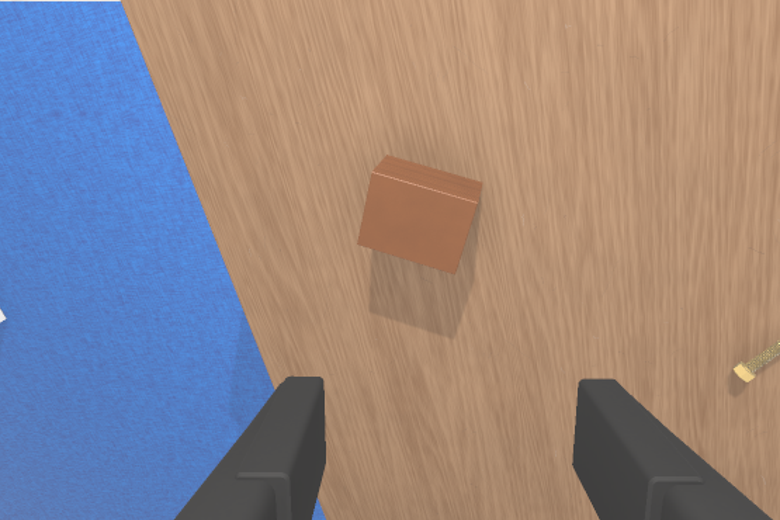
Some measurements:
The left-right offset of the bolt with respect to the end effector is 9.9 in right.
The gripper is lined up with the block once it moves 0.1 in left and 0.6 in up.
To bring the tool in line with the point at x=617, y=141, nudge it right.
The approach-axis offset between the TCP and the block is 9.2 in.
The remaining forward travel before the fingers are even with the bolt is 9.6 in.
